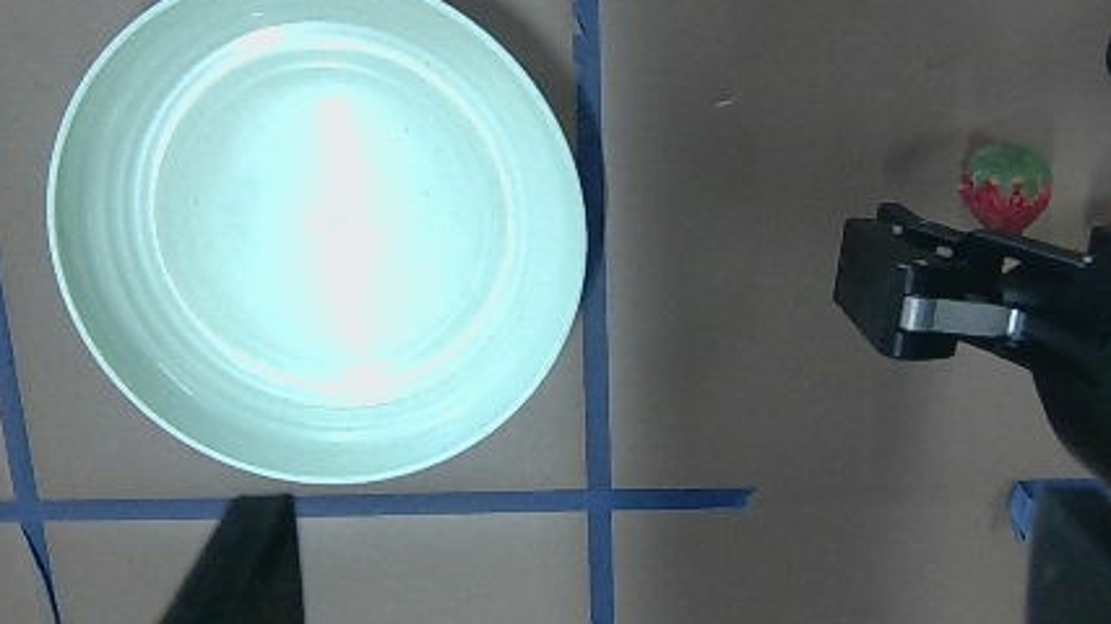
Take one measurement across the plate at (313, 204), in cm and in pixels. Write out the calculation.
Real size ≈ 19.8 cm
Opposite edges: (48, 223), (584, 223)
Apparent size = 584 - 48 = 536 px
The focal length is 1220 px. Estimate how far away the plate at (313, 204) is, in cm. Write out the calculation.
Depth = focal length × real size / apparent size = 1220 × 19.8 / 536 = 45.1 cm
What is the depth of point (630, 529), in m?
0.503
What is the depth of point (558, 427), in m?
0.491
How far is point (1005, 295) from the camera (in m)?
0.310
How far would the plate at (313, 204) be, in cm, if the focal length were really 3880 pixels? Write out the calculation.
Depth = focal length × real size / apparent size = 3880 × 19.8 / 536 = 143.3 cm
